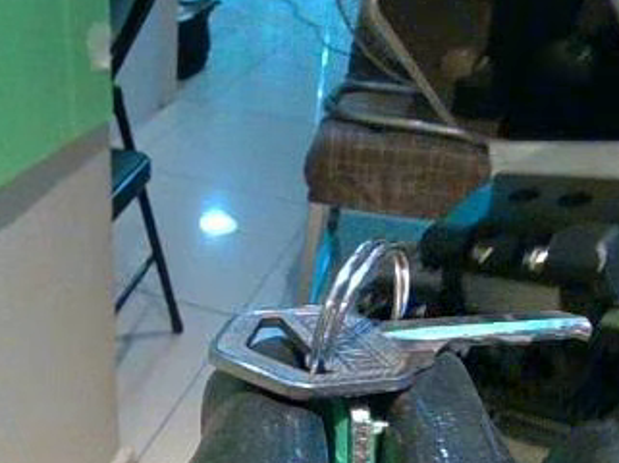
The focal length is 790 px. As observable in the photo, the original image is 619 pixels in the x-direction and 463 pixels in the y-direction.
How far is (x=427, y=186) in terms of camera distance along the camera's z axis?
1277 mm

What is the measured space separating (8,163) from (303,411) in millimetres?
655

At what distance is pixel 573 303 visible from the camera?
0.474 feet

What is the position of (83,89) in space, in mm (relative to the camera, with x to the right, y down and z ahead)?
(-224, -139, 780)

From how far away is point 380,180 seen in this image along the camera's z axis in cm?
129.6

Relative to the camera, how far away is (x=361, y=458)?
7.6cm

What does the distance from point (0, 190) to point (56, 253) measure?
0.471ft

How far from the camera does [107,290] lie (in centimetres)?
93.7

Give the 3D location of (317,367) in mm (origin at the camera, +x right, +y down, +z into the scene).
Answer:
(1, 15, 85)

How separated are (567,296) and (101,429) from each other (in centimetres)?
95.0

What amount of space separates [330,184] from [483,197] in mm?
1158

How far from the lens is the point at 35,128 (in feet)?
2.319

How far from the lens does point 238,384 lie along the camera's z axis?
85 millimetres

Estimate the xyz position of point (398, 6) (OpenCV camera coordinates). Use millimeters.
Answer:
(15, -38, 138)

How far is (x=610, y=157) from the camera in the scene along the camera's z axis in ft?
0.518

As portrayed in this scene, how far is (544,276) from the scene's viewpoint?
14.6cm

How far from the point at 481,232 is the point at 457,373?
7.7 centimetres
